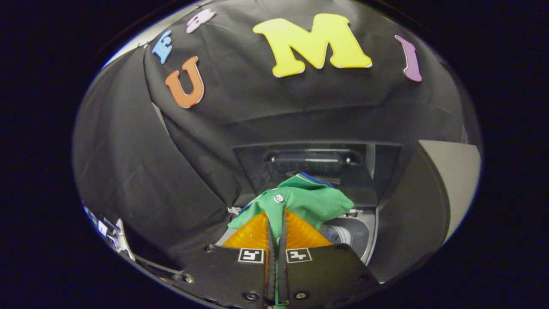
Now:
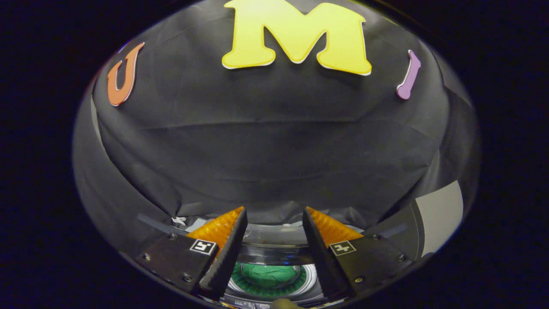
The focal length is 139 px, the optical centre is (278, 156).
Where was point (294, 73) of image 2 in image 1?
[319, 74]
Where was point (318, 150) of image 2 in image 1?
[352, 129]
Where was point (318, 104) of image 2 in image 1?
[342, 93]
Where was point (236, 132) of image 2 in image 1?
[291, 119]
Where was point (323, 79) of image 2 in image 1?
[341, 75]
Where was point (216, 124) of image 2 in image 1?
[276, 114]
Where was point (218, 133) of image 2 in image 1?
[278, 121]
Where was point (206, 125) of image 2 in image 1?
[269, 116]
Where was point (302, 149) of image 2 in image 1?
[340, 128]
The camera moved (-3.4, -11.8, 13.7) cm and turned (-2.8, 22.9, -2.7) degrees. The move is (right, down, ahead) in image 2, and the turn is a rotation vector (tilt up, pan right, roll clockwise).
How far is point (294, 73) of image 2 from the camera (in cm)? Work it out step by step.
In image 1: (319, 74)
Lens distortion: too large to triangulate
Depth by eye ~ 25.4 cm
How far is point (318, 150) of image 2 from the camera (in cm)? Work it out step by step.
In image 1: (352, 129)
Lens distortion: too large to triangulate
Depth by eye ~ 40.9 cm
